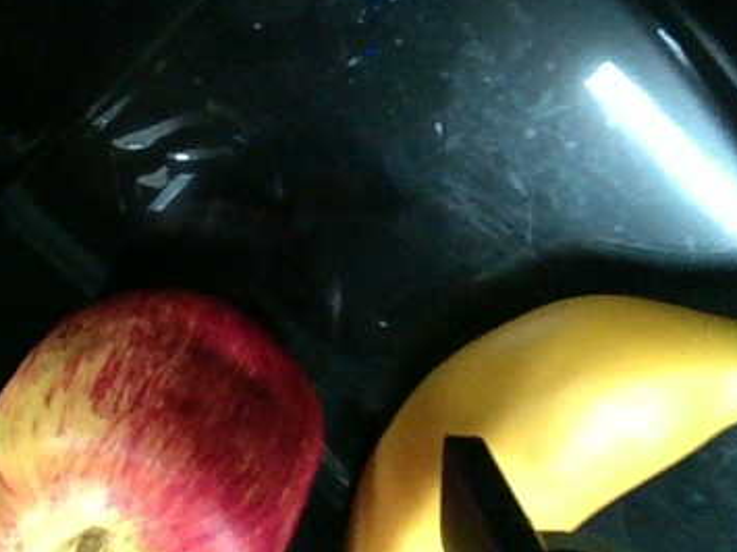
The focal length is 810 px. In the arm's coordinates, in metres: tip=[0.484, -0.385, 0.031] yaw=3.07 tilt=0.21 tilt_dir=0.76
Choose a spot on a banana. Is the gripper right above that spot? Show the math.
Banana: at (601, 401)
Spot straight below the gripper: (205, 485)
Error right in the image ≈ 0.076 m
Error up in the image ≈ 0.023 m
Image right, in the arm's axes = (cos(yaw), sin(yaw)) = (cos(3.07), sin(3.07)) = (-0.997, 0.072)
Image up, in the arm's axes = (-sin(yaw), cos(yaw)) = (-0.072, -0.997)
Move = error right * image right + error up * image up = 0.076 * (-0.997, 0.072) + 0.023 * (-0.072, -0.997) = (-0.077, -0.017) m
Target = tip + move = (0.484, -0.385) + (-0.077, -0.017) = (0.407, -0.402) m
Distance to move = sqrt((-0.077)^2 + (-0.017)^2) = 0.079 m
Lined up (within 0.02 m)? 0.079 >= 0.02, so no
